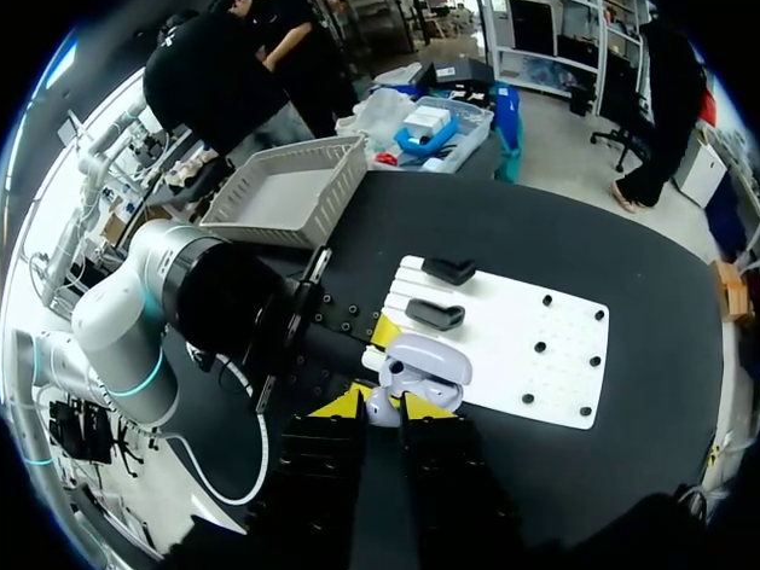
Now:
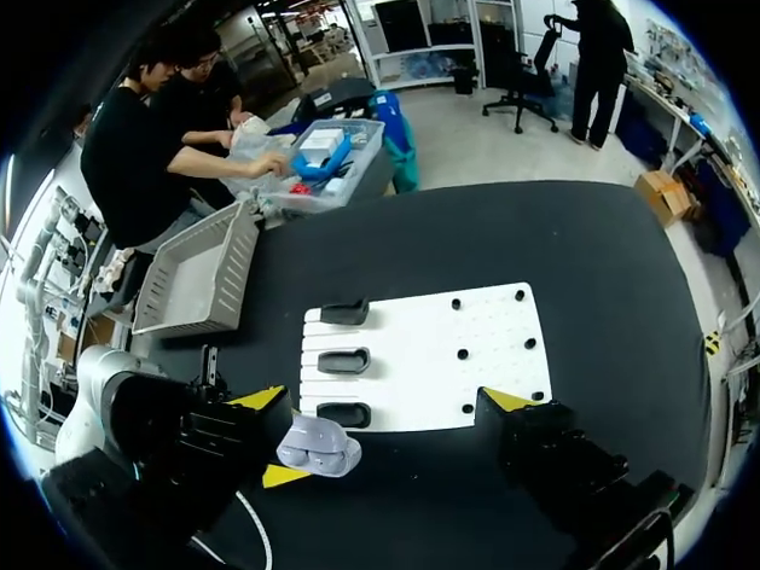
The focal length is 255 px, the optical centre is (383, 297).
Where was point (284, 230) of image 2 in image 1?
[393, 176]
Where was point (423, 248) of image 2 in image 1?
[529, 239]
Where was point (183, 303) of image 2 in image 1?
[266, 211]
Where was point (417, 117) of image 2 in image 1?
[528, 120]
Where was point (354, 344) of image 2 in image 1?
[447, 302]
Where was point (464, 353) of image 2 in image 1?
[541, 347]
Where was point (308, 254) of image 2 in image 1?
[417, 205]
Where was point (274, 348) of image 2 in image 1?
[358, 281]
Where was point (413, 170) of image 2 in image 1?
[515, 170]
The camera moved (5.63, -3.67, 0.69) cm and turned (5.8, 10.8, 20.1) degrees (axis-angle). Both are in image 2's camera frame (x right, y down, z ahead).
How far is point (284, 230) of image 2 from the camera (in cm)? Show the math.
In image 1: (393, 176)
Lens distortion: too large to triangulate
Estimated depth ≈ 44.7 cm
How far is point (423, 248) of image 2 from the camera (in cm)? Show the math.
In image 1: (529, 239)
Lens distortion: too large to triangulate
Estimated depth ≈ 35.1 cm
